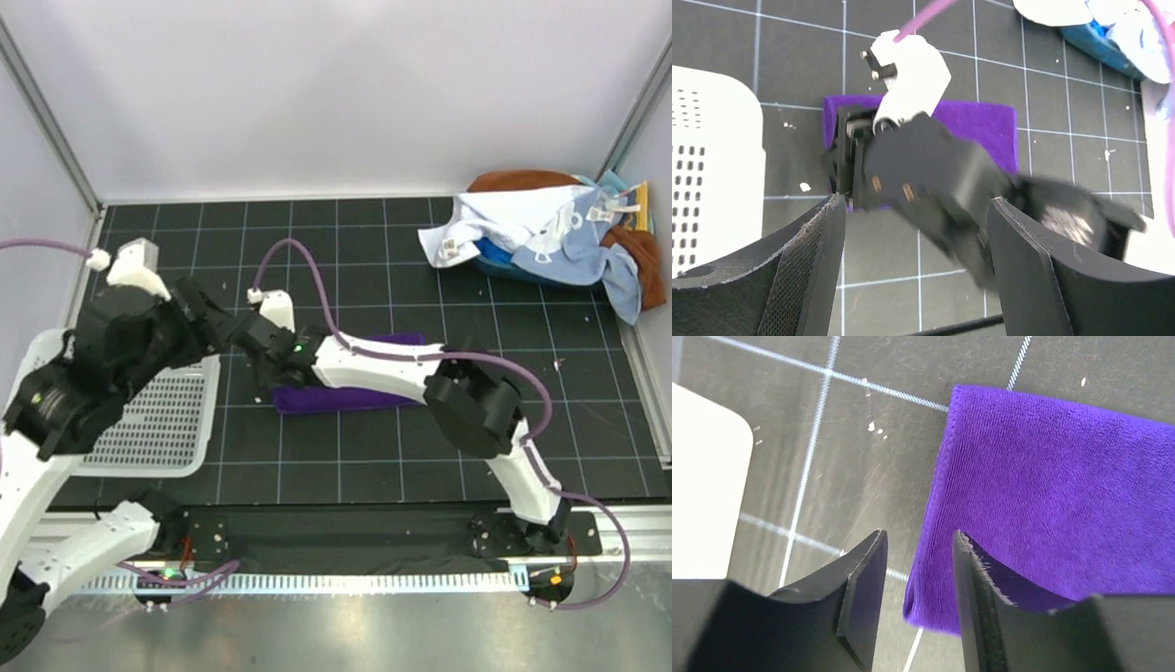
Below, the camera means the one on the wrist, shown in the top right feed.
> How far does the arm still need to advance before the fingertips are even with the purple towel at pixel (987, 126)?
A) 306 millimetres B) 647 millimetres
A
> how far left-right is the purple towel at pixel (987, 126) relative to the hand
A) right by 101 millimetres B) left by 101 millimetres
A
